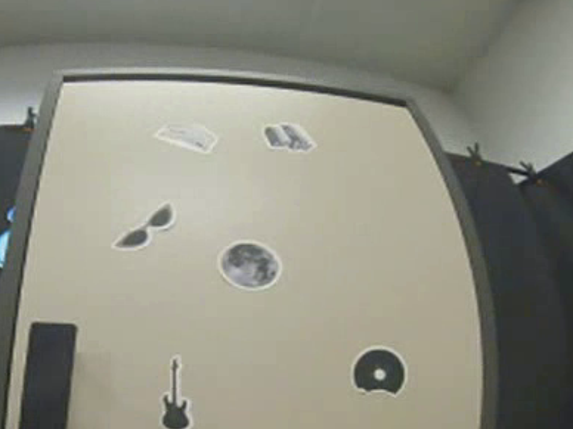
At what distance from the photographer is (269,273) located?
1.179ft

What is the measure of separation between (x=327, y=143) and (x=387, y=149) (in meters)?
0.064

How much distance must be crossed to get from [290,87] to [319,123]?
2.28 inches

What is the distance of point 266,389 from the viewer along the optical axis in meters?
0.309

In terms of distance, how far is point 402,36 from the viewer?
233.8 centimetres

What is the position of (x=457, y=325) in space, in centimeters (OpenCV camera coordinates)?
(15.1, 9.0, 37.6)

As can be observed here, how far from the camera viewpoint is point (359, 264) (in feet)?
1.264

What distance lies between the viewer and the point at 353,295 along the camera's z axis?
36.8 centimetres

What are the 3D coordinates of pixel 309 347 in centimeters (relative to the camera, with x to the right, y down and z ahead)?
(2.0, 10.7, 33.5)

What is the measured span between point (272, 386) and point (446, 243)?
21.7 centimetres

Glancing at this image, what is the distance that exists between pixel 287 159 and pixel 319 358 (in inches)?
7.77

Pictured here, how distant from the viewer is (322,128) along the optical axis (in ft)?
1.514

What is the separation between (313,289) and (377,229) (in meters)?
0.092

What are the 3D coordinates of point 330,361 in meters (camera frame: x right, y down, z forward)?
(0.036, 0.118, 0.333)

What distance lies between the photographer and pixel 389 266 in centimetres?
39.2

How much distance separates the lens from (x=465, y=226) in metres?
0.405

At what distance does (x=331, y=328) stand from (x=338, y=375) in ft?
0.131

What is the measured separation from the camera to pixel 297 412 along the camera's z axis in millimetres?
307
